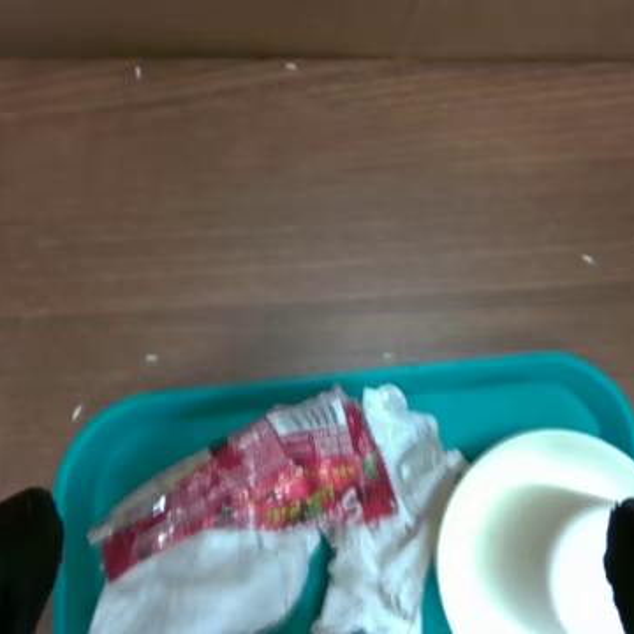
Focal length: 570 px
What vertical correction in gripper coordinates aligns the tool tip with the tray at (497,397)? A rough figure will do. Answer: It's 108 mm down.
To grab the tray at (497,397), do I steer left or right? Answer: Right, as far as I can tell.
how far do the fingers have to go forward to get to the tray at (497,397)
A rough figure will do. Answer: 197 mm in the pointing direction.
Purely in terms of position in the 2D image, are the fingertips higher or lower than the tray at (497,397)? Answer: In the 2D image, the fingertips appear lower than the tray at (497,397).
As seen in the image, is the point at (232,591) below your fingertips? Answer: Yes.
